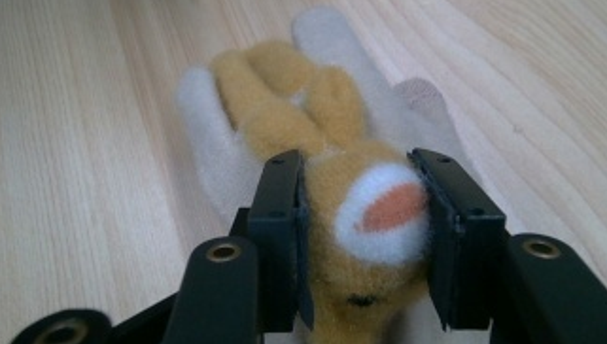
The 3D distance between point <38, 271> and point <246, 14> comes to 15 cm.
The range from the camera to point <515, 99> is 18 cm.
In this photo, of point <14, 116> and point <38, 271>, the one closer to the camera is point <38, 271>.
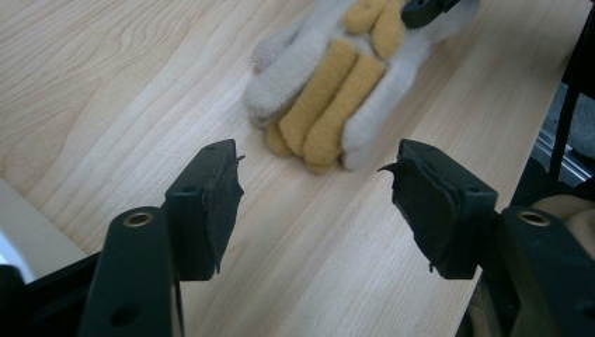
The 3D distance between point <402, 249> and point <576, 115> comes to 136 cm.
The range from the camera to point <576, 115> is 111 cm.
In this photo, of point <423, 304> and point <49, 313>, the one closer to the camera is point <49, 313>.
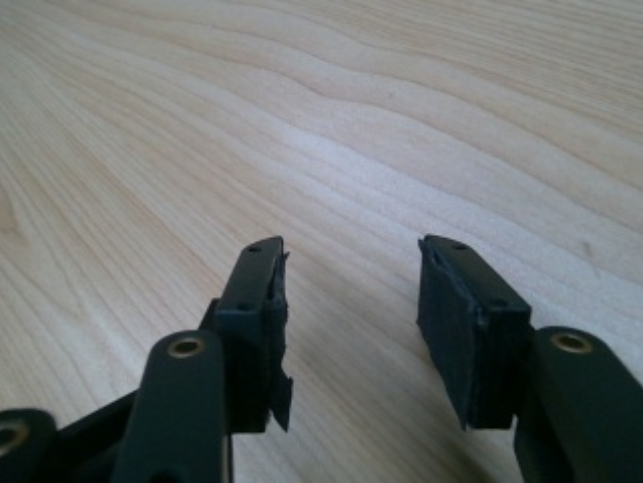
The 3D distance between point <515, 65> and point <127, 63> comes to 16 cm.
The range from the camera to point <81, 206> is 16 cm.
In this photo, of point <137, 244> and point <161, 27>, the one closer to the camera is point <137, 244>.
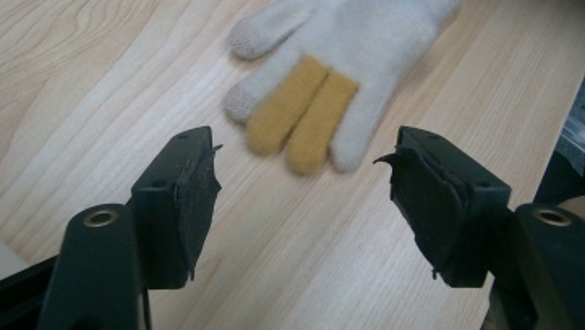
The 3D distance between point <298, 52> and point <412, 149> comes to 13 cm.
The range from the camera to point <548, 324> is 6 cm.
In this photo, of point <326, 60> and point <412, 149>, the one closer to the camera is point <412, 149>.
